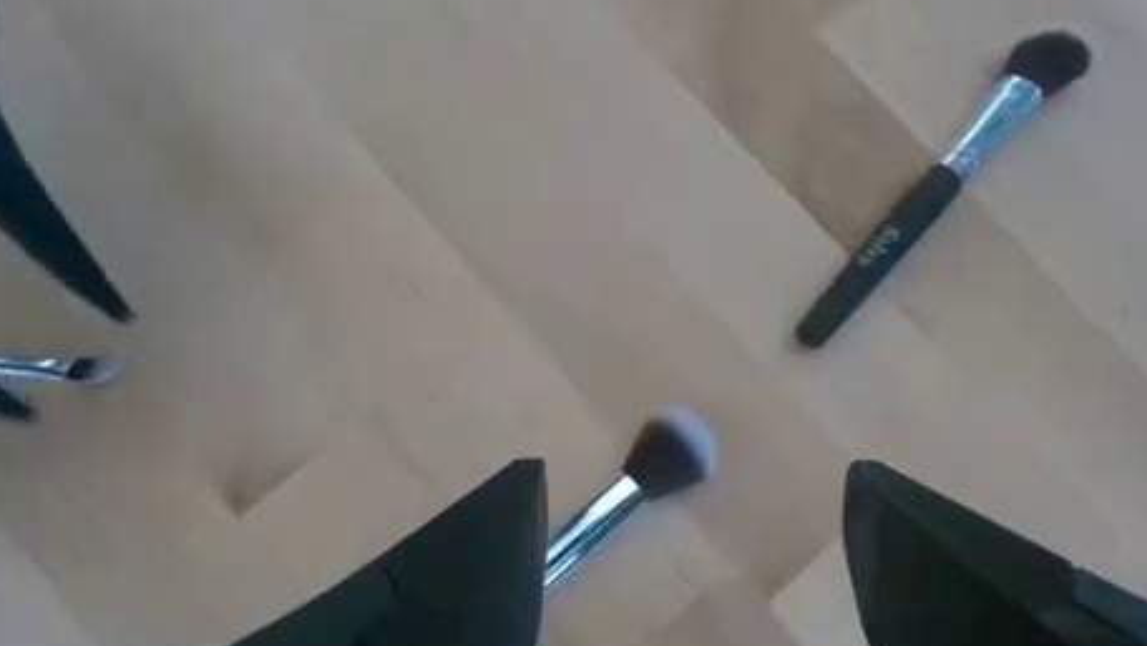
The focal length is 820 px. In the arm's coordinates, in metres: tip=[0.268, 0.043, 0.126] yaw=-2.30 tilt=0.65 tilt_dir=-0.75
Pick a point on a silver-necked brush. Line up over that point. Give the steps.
Silver-necked brush: at (635, 486)
Spot straight below the gripper: (655, 567)
Error right in the picture ~ -0.006 m
Error up in the picture ~ 0.023 m
Picture right, in the arm's axes = (cos(yaw), sin(yaw)) = (cos(-2.30), sin(-2.30)) = (-0.666, -0.746)
Picture up, in the arm's axes = (-sin(yaw), cos(yaw)) = (0.746, -0.666)
Move = error right * picture right + error up * picture up = -0.006 * (-0.666, -0.746) + 0.023 * (0.746, -0.666) = (0.021, -0.011) m
New position = tip + move = (0.268, 0.043) + (0.021, -0.011) = (0.289, 0.032) m
Distance to move = sqrt(0.021**2 + (-0.011)**2) = 0.024 m
Already lined up (within 0.02 m)? 0.024 >= 0.02, so no
